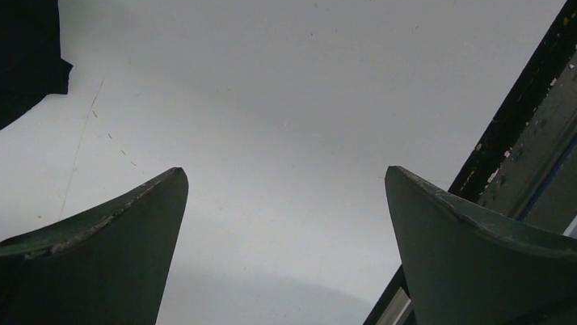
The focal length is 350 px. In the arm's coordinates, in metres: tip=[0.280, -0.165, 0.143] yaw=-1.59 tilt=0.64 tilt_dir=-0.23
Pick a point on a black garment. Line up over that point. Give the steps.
Black garment: at (6, 68)
Where the gripper would land: (260, 113)
Offset right in the picture ≈ -0.161 m
Offset up in the picture ≈ 0.041 m
Picture right, in the arm's axes = (cos(yaw), sin(yaw)) = (cos(-1.59), sin(-1.59)) = (-0.019, -1.000)
Picture up, in the arm's axes = (-sin(yaw), cos(yaw)) = (1.000, -0.019)
Move = offset right × picture right + offset up × picture up = -0.161 × (-0.019, -1.000) + 0.041 × (1.000, -0.019) = (0.044, 0.160) m
Target = tip + move = (0.280, -0.165) + (0.044, 0.160) = (0.324, -0.005) m
Distance to move = √(0.044² + 0.160²) = 0.166 m
Lined up before moving (within 0.02 m)? 0.166 ≥ 0.02, so no
